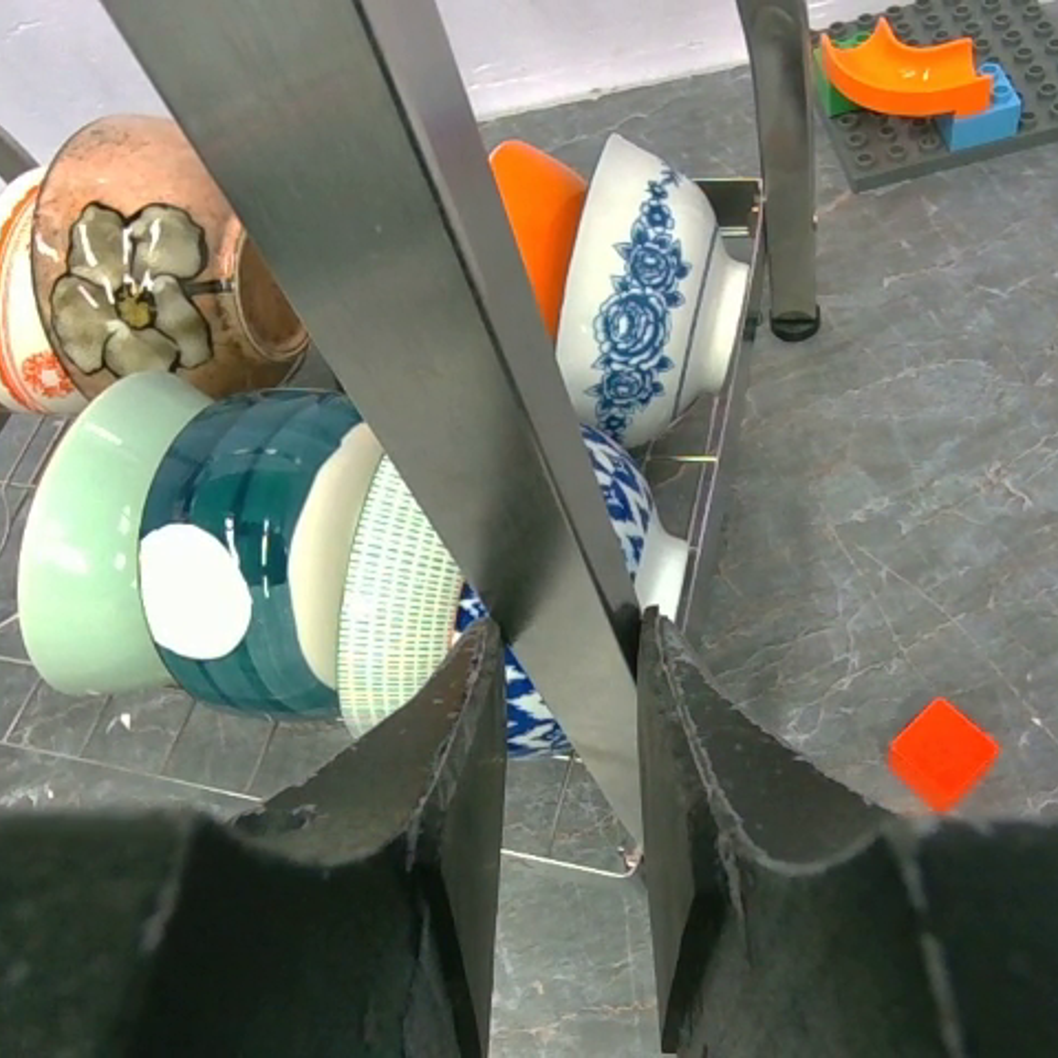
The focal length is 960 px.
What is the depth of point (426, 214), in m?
0.08
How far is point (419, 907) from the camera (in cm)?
6.5
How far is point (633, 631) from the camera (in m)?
0.14
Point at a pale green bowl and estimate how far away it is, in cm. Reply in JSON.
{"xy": [84, 563], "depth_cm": 28.2}
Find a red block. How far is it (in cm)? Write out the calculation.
Position in the image: (942, 752)
Endpoints: (909, 787), (973, 724)
Apparent size = sqrt((973 - 909)^2 + (787 - 724)^2) = 90 px
Actual size ≈ 3.0 cm
Distance from the camera = focal length * actual size / apparent size = 960 * 3.0 / 90 = 32.0 cm
